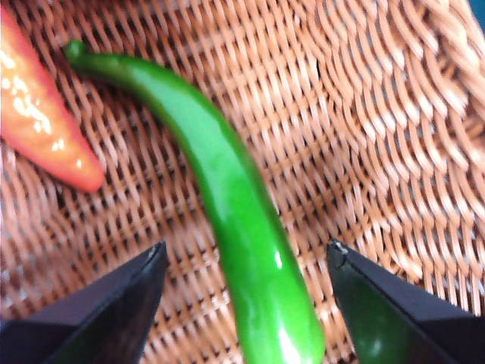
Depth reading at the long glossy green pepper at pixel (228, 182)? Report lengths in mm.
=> Around 119 mm.
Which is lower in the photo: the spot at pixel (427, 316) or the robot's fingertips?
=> The spot at pixel (427, 316).
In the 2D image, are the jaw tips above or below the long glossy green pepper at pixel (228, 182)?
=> Below.
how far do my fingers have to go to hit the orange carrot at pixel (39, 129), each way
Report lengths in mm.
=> Left 77 mm, up 45 mm, forward 12 mm.
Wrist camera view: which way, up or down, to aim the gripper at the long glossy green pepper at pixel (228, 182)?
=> Up.
